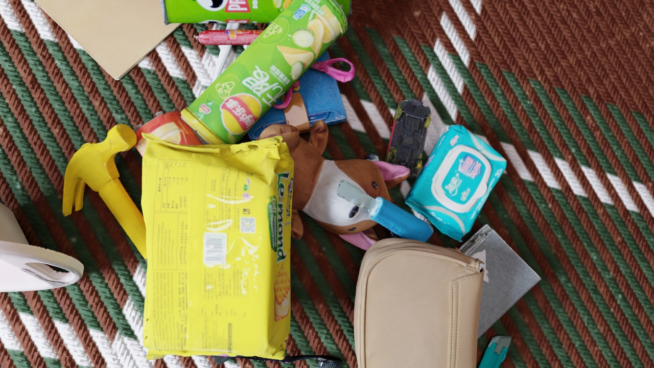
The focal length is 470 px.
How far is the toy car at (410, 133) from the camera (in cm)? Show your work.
Endpoints: (417, 100), (403, 165)
Physical size: about 9.1 cm
Size in the image = sqrt((417 - 403)^2 + (165 - 100)^2) = 66 px
Depth = focal length * physical size / size in the image = 470 * 9.1 / 66 = 64.8 cm
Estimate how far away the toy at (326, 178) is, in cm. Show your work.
Endpoints: (262, 131), (376, 240)
Physical size: about 19.0 cm
Size in the image = sqrt((376 - 262)^2 + (240 - 131)^2) = 158 px
Depth = focal length * physical size / size in the image = 470 * 19.0 / 158 = 56.5 cm
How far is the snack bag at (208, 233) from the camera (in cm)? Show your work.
Endpoints: (216, 145), (216, 355)
Physical size: about 22.0 cm
Size in the image = 355 - 145 = 210 px
Depth = focal length * physical size / size in the image = 470 * 22.0 / 210 = 49.2 cm
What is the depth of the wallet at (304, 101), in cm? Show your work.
Endpoints: (247, 134), (345, 108)
Physical size: about 13.2 cm
Size in the image = sqrt((345 - 247)^2 + (134 - 108)^2) = 101 px
Depth = focal length * physical size / size in the image = 470 * 13.2 / 101 = 61.4 cm
